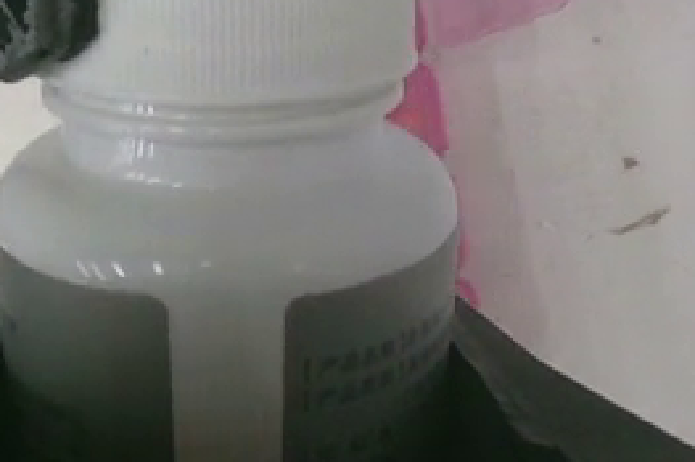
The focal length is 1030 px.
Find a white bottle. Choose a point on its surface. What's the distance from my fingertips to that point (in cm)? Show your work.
Where the fingertips would meet: pixel (232, 301), depth ≈ 14.9 cm
White bottle: pixel (223, 249), depth ≈ 9.2 cm
Ahead = object depth - fingertip depth = 9.2 - 14.9 = -5.7 cm
Right of the fingertips ≈ 0.0 cm
Down from the fingertips ≈ -1.1 cm
Straight-line distance = √(ahead² + right² + down²) = √((-5.7)² + 0.0² + (-1.1)²) = 5.8 cm
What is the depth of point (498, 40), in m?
0.288
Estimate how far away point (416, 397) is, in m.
0.104
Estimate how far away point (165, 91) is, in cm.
9.1
